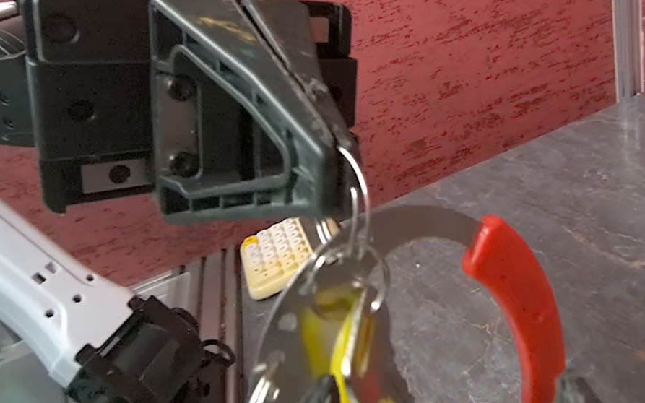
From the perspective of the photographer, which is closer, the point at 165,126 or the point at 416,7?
the point at 165,126

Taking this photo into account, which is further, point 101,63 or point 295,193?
point 101,63

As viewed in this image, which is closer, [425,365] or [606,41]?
[425,365]

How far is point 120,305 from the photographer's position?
45.8 cm

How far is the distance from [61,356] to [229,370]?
200mm

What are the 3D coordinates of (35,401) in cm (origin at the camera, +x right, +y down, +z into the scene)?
(-30.5, 20.1, 67.4)

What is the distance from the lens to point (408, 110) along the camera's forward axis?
75.4cm

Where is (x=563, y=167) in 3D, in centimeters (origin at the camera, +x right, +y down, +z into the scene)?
(35.3, -4.3, 66.2)

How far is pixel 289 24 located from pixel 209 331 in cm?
55.9

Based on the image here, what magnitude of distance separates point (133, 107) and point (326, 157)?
3.28 inches

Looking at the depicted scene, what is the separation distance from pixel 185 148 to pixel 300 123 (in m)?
0.06

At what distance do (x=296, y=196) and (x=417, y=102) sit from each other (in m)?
0.67

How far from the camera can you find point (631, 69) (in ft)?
2.47

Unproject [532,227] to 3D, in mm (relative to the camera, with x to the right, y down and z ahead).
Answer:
(268, 33, 590)

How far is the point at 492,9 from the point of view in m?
0.70

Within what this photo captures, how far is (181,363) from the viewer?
46.6 cm

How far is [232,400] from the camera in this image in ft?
1.83

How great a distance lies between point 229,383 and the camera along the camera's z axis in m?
0.58

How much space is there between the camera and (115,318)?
0.45 meters

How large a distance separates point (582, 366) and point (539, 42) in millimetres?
510

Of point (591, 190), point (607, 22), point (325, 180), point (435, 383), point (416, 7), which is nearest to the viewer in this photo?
point (325, 180)

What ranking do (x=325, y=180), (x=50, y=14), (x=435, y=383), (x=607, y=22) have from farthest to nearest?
(x=607, y=22) → (x=435, y=383) → (x=50, y=14) → (x=325, y=180)

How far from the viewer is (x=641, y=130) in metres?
0.67
